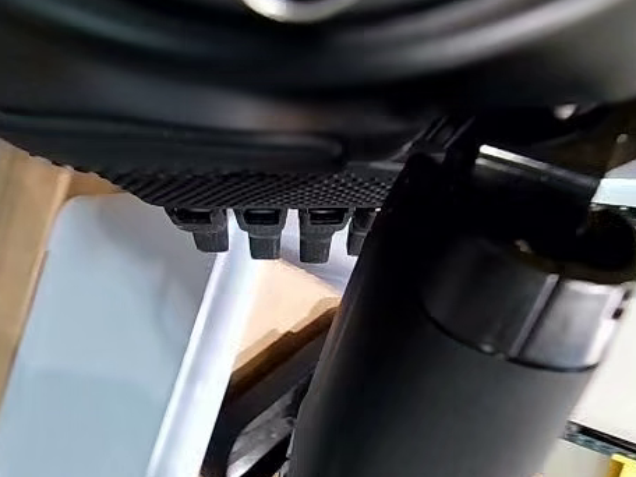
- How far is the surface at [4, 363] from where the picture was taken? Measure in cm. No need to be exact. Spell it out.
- forty-seven centimetres
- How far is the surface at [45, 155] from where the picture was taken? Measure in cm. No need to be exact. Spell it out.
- six centimetres
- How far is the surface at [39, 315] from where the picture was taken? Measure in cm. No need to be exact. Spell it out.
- forty-seven centimetres
